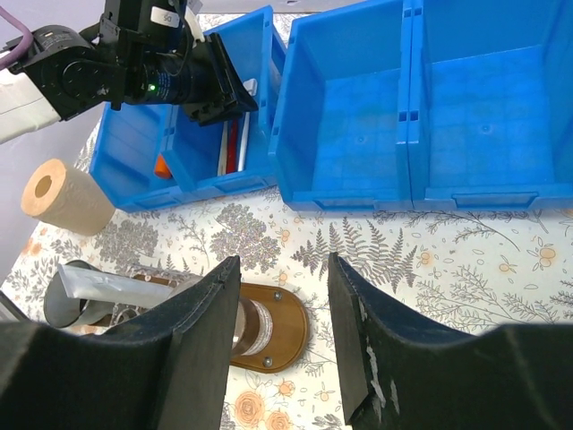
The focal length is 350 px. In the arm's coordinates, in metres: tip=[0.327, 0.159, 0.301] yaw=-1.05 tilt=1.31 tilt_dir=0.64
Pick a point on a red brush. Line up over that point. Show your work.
Red brush: at (231, 148)
Going straight down, the gripper lands at: (391, 330)
Gap right in the image ≈ -0.217 m
Gap up in the image ≈ 0.286 m
Image right, in the arm's axes = (cos(yaw), sin(yaw)) = (cos(-1.05), sin(-1.05)) = (0.498, -0.867)
Image up, in the arm's axes = (-sin(yaw), cos(yaw)) = (0.867, 0.498)
Move = gap right × image right + gap up × image up = -0.217 × (0.498, -0.867) + 0.286 × (0.867, 0.498) = (0.140, 0.331) m
New position = tip + move = (0.327, 0.159) + (0.140, 0.331) = (0.467, 0.490) m
Distance to move = √(0.140² + 0.331²) = 0.359 m
Lined up before the move (within 0.02 m)? 0.359 ≥ 0.02, so no
